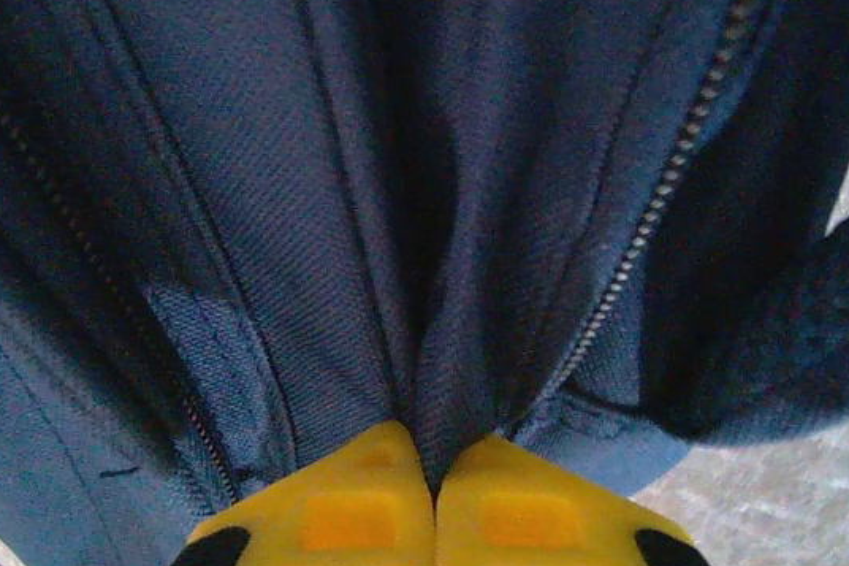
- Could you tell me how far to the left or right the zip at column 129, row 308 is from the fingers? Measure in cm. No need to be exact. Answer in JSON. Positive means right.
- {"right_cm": -6}
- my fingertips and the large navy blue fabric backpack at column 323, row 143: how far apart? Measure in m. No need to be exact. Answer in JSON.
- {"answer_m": 0.05}
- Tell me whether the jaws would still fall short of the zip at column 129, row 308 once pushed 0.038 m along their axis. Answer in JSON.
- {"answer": false}
